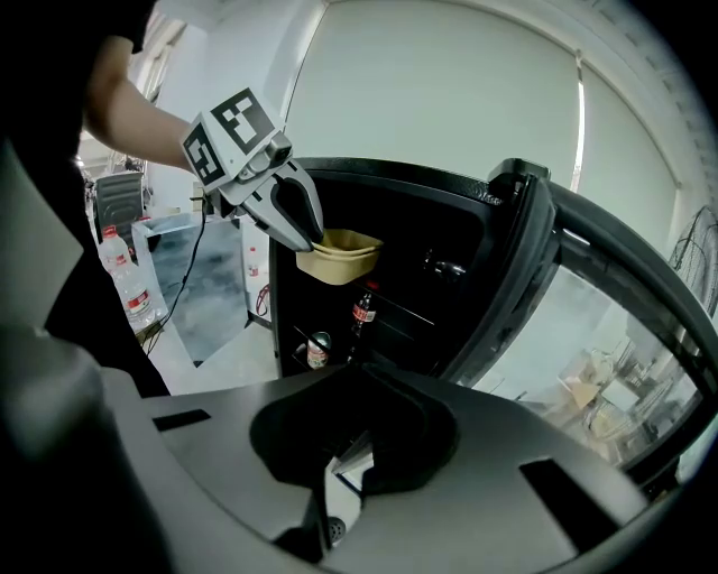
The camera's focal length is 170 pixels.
<question>please estimate depth for the can @ (318,349)
Measure in cm. Answer in a sentence.</question>
<answer>The distance from the camera to the can @ (318,349) is 43.0cm.</answer>
<question>For the container @ (336,255) and point (257,367), which is farther from the camera? Answer in a sentence.</question>
<answer>Seen from the camera, of the container @ (336,255) and point (257,367) the further one is point (257,367).</answer>
<question>Which is the more distant of the bottle @ (361,308) and point (212,325)? Answer in a sentence.</question>
<answer>Given the bottle @ (361,308) and point (212,325), the farther one from the lens is point (212,325).</answer>
<question>What is the direct line distance between point (257,367) and point (212,325)? Measure in cm. Answer in a sentence.</question>
<answer>The straight-line distance between point (257,367) and point (212,325) is 38.3cm.</answer>
<question>I want to know how far point (238,250) is from the camera. Measure in cm. Answer in a sentence.</question>
<answer>Measured from the camera, point (238,250) is 91.0cm away.</answer>
